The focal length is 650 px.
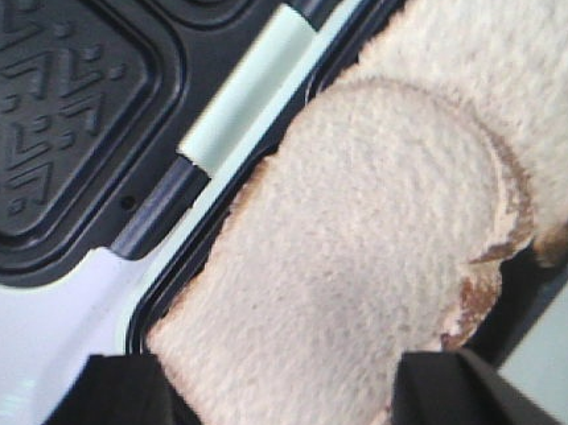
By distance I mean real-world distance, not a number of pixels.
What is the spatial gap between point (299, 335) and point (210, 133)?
0.11m

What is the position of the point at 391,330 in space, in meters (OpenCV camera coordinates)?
(0.033, 0.036, 0.198)

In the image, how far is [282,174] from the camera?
23.9cm

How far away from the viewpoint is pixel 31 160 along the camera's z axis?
0.25 metres

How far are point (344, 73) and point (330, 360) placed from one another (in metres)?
0.12

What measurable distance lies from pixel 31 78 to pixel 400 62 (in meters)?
0.14

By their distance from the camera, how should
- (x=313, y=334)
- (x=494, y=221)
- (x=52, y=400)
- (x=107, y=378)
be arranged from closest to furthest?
(x=107, y=378) < (x=494, y=221) < (x=313, y=334) < (x=52, y=400)

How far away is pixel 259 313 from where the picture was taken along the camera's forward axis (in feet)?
0.75

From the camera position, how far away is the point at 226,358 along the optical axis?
230 mm

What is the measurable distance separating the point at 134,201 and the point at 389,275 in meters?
0.13

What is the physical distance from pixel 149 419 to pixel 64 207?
18.6 centimetres

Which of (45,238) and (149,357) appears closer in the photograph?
(149,357)

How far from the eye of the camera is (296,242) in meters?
0.23

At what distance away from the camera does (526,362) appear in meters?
0.20

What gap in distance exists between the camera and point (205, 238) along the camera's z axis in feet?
0.93

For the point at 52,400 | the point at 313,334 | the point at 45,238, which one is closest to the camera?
the point at 313,334

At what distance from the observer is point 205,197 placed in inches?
11.34

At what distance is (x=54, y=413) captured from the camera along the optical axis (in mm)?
96

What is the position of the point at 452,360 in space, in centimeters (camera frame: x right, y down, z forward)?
(2.8, 2.5, 11.1)

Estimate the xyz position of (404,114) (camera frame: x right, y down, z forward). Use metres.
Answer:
(0.040, -0.033, 0.220)

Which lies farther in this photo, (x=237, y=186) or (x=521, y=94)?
(x=237, y=186)

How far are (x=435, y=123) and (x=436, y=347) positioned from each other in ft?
0.24

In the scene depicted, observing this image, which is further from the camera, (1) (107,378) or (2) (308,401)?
(2) (308,401)
